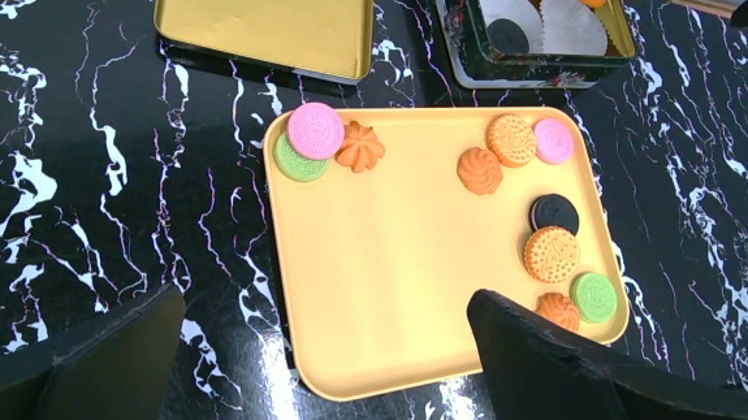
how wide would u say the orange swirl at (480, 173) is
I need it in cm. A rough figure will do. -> 4
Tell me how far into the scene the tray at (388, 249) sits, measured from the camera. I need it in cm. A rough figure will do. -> 40
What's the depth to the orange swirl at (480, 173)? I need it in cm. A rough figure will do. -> 43
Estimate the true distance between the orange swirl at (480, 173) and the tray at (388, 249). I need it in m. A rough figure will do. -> 0.11
